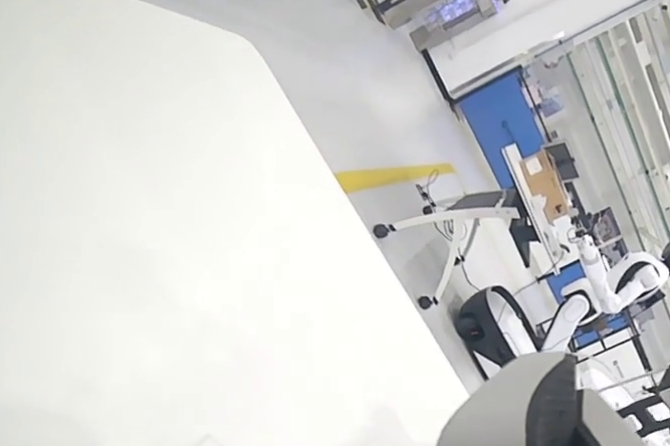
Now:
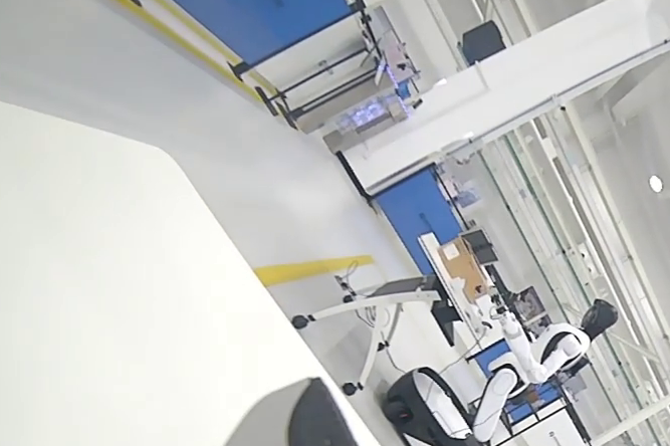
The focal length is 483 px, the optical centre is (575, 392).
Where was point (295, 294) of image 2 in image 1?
[376, 202]
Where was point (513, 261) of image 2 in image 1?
[593, 179]
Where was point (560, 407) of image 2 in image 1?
[626, 337]
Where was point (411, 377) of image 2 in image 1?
[484, 295]
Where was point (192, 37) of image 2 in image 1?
out of view
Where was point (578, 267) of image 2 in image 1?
[660, 190]
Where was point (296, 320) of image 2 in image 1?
[377, 230]
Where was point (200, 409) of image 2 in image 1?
[277, 339]
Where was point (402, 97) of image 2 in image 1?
out of view
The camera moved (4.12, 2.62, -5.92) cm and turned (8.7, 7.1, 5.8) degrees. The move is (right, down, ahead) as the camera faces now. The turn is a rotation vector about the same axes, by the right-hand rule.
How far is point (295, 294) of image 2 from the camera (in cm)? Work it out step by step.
In image 1: (376, 202)
Lens distortion: too large to triangulate
Depth by eye ≈ 261.1 cm
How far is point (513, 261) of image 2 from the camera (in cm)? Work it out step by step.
In image 1: (593, 179)
Lens distortion: small
With the camera's turn undone = (593, 179) rotated by (-8.7, -7.1, -5.8) degrees = (517, 263)
Parallax in x = 517 − 513 = 4 px, too small to triangulate
Depth by eye ≈ 631.8 cm
